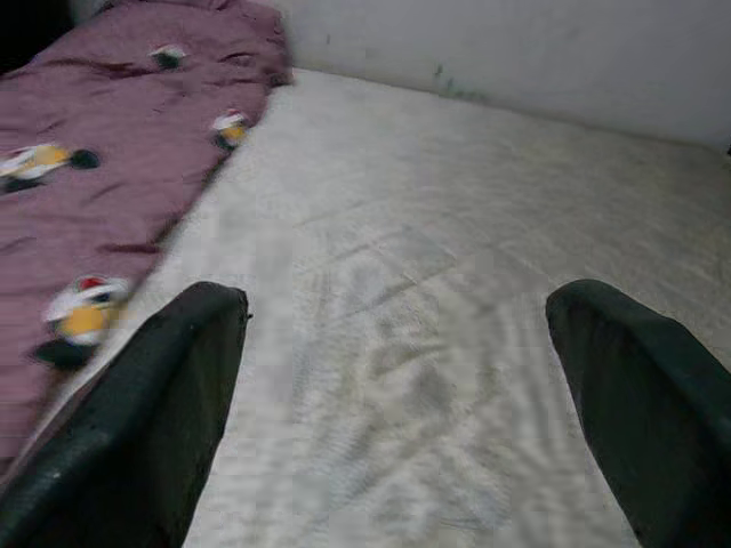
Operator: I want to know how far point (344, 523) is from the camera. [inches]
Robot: 16.1 in
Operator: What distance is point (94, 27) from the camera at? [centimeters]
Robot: 101.5 cm
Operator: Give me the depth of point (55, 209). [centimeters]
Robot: 63.4 cm
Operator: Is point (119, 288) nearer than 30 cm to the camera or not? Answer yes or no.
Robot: No
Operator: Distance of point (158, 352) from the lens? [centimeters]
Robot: 6.7 cm
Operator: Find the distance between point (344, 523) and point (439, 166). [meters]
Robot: 0.714 m
